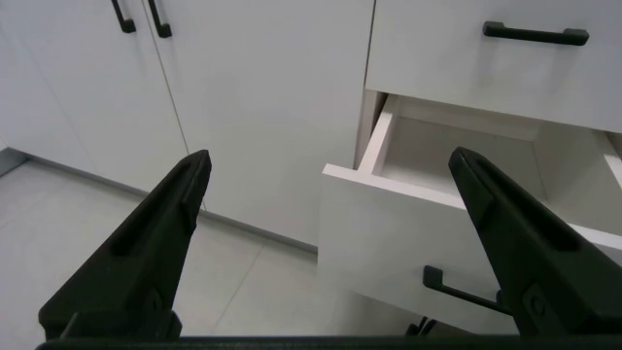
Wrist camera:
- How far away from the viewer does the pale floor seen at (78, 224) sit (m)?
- approx. 0.924 meters
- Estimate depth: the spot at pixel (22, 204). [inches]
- approx. 38.2 inches
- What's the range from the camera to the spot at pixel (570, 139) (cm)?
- approx. 52.2 centimeters
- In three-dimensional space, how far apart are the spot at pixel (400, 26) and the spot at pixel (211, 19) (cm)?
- approx. 29.7 centimeters
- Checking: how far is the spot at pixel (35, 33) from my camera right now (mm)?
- approx. 666 millimeters
